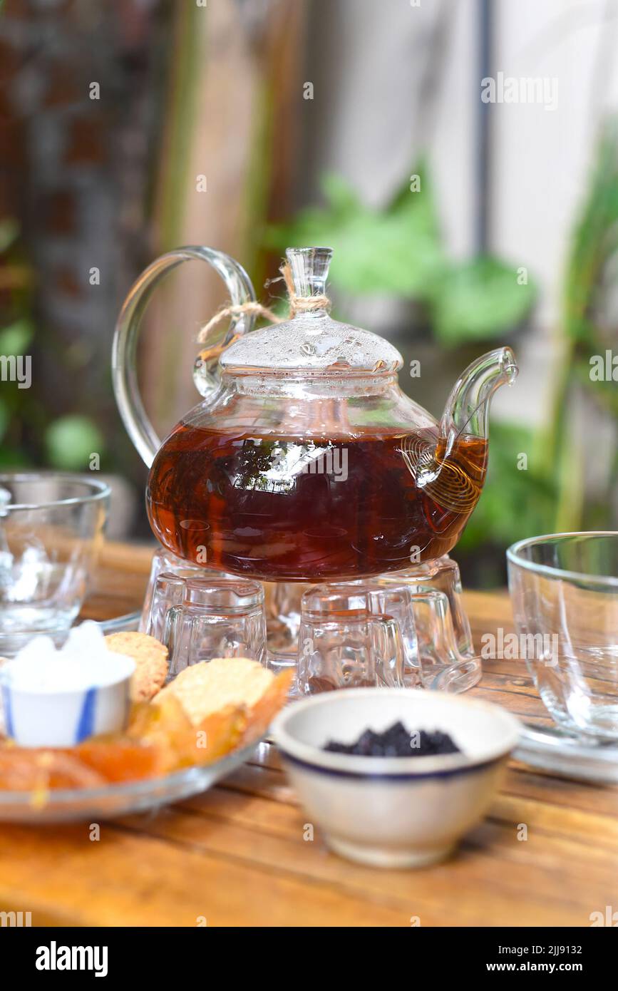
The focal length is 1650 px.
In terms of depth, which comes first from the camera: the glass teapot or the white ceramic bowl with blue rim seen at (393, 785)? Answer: The white ceramic bowl with blue rim, I think.
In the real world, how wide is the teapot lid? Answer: roughly 7.9 centimetres
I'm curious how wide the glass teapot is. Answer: The glass teapot: about 18.4 centimetres.
